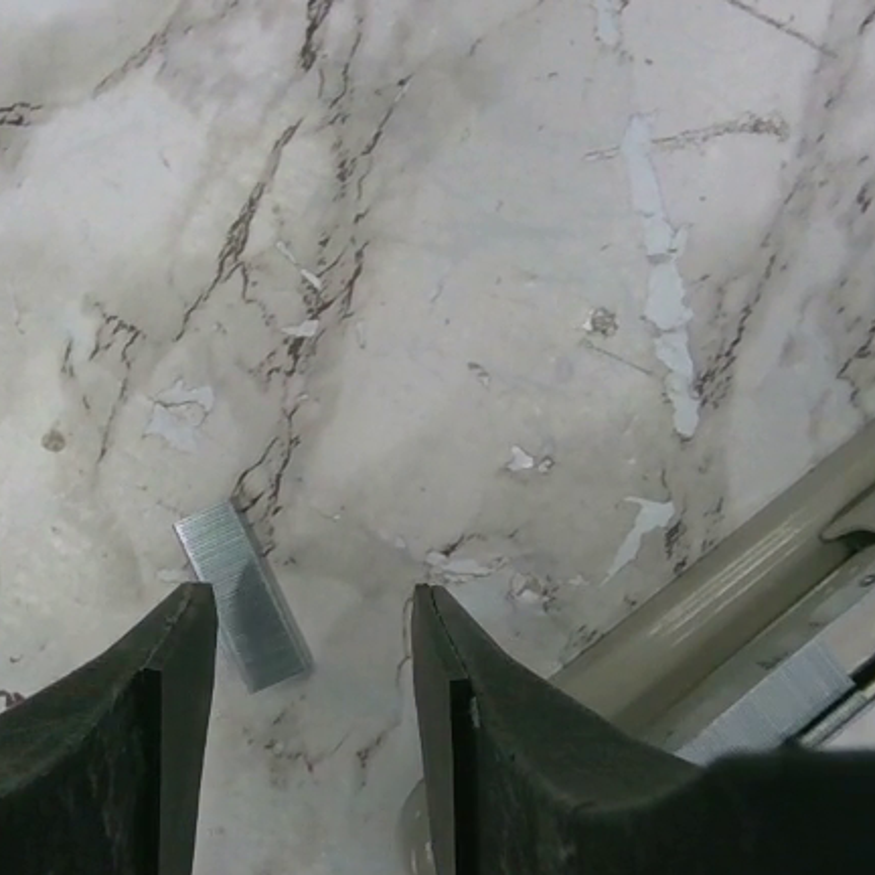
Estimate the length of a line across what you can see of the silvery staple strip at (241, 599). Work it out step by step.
True size: about 3.6 cm
Opposite edges: (202, 512), (280, 682)
Apparent size = sqrt((280 - 202)^2 + (682 - 512)^2) = 187 px
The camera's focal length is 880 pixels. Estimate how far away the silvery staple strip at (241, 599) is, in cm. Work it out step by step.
Distance from the camera = focal length * true size / apparent size = 880 * 3.6 / 187 = 16.9 cm
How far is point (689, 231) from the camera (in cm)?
16.8
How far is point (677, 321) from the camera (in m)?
0.169
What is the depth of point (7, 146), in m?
0.171
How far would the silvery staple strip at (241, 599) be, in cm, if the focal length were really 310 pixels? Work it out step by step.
Distance from the camera = focal length * true size / apparent size = 310 * 3.6 / 187 = 6.0 cm
